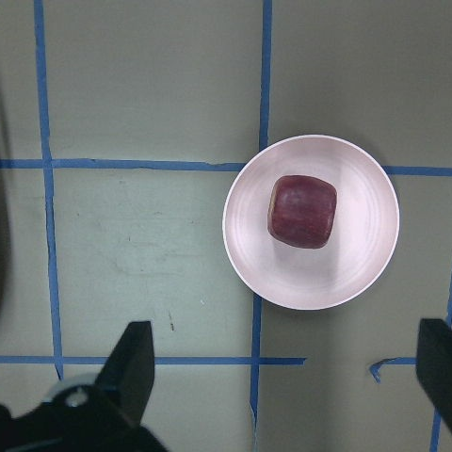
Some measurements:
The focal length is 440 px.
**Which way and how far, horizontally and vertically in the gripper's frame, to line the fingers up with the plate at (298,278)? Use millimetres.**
33 right, then 95 down

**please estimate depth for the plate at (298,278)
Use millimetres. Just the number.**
510

